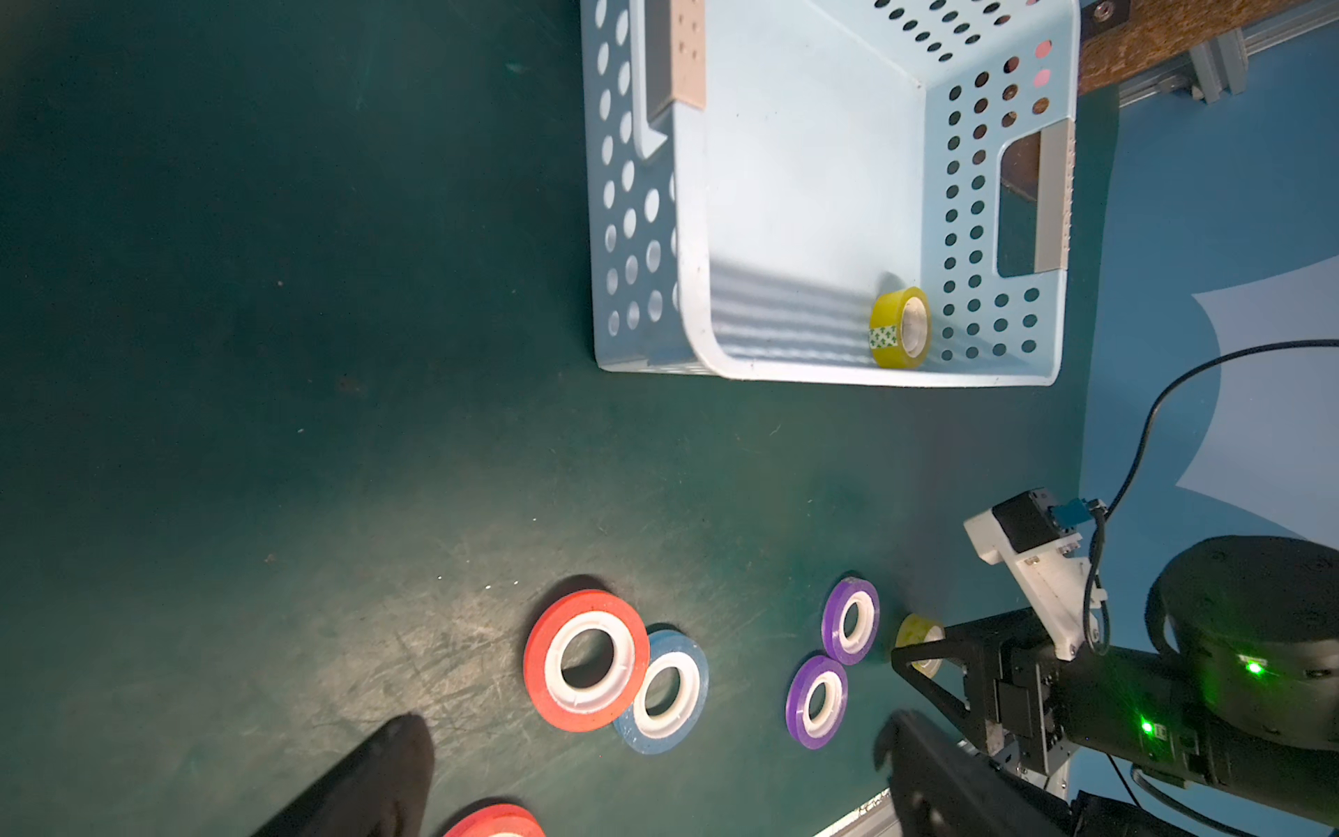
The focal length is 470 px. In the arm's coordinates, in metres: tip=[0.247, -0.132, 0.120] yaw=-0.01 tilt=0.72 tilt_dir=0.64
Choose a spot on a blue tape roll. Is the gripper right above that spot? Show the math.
Blue tape roll: pixel (648, 734)
Spot straight below the gripper: (504, 564)
Gap right in the image ~ 0.066 m
Gap up in the image ~ -0.088 m
Image right, in the arm's axes = (cos(yaw), sin(yaw)) = (cos(-0.01), sin(-0.01)) = (1.000, -0.010)
Image up, in the arm's axes = (-sin(yaw), cos(yaw)) = (0.010, 1.000)
Move = gap right * image right + gap up * image up = 0.066 * (1.000, -0.010) + (-0.088) * (0.010, 1.000) = (0.065, -0.089) m
New position = tip + move = (0.247, -0.132) + (0.065, -0.089) = (0.312, -0.221) m
Distance to move = sqrt(0.065**2 + (-0.089)**2) = 0.110 m
Lined up (within 0.02 m)? 0.110 >= 0.02, so no
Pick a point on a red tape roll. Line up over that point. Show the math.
Red tape roll: pixel (579, 710)
Spot straight below the gripper: (504, 564)
Gap right in the image ~ 0.028 m
Gap up in the image ~ -0.061 m
Image right, in the arm's axes = (cos(yaw), sin(yaw)) = (cos(-0.01), sin(-0.01)) = (1.000, -0.010)
Image up, in the arm's axes = (-sin(yaw), cos(yaw)) = (0.010, 1.000)
Move = gap right * image right + gap up * image up = 0.028 * (1.000, -0.010) + (-0.061) * (0.010, 1.000) = (0.027, -0.061) m
New position = tip + move = (0.247, -0.132) + (0.027, -0.061) = (0.274, -0.193) m
Distance to move = sqrt(0.027**2 + (-0.061)**2) = 0.067 m
Lined up before the move (within 0.02 m)? 0.067 >= 0.02, so no
